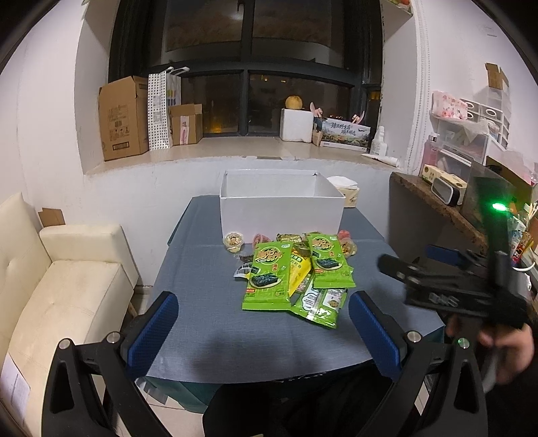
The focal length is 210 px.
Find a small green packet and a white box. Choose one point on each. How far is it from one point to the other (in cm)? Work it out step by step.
Small green packet: pixel (268, 285), depth ≈ 33.6 cm
White box: pixel (266, 202), depth ≈ 43.3 cm
Offset in the image plane ≈ 15.2 cm
Depth offset = 43.3 − 33.6 = 9.7 cm
Distance = √(offset in the image plane² + depth offset²) = √(15.2² + 9.7²) = 18.0 cm
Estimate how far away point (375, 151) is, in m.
0.915
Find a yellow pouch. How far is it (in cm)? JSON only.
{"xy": [299, 264], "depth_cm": 37.5}
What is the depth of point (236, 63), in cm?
87.4
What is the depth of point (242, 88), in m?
0.980
